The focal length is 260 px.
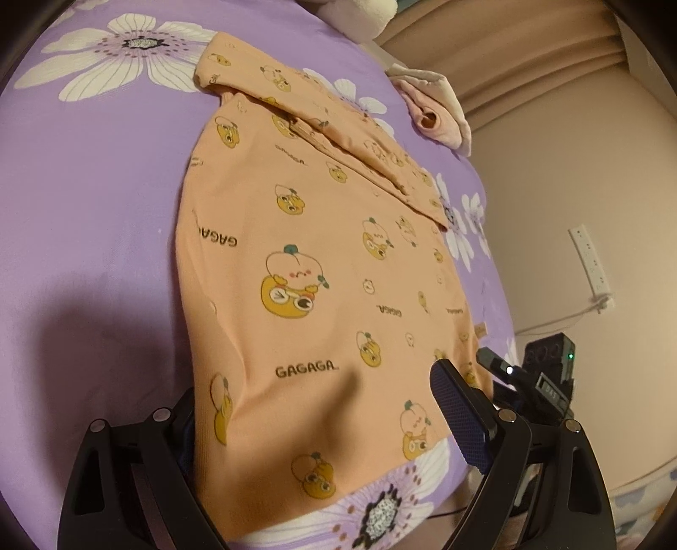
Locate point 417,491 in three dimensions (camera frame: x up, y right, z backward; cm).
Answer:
(-16.5, 6.6, -15.9)

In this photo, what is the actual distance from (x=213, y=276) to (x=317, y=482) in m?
0.11

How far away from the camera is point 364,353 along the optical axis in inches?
6.53

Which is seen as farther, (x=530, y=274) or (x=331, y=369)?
(x=530, y=274)

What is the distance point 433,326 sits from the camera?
26.0cm

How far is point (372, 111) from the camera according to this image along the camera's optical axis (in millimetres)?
411

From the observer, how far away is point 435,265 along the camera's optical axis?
0.32 meters

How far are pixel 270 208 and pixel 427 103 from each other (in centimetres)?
58.0

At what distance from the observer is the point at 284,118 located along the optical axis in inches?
8.02

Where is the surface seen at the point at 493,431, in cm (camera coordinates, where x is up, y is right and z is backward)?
(-4.5, 4.9, -6.3)

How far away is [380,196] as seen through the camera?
27.9 centimetres

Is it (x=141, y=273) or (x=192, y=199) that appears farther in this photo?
(x=192, y=199)

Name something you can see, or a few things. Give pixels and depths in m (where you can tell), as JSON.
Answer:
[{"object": "folded pink garment", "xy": [436, 114], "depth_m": 0.471}, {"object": "purple flowered bedsheet", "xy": [85, 190]}]

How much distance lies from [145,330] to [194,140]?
0.12 metres

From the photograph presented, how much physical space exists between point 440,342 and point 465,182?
0.66 metres

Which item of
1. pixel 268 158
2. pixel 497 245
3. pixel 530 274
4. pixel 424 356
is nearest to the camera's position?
pixel 268 158

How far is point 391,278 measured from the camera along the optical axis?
0.756 feet

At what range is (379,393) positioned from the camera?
162 millimetres
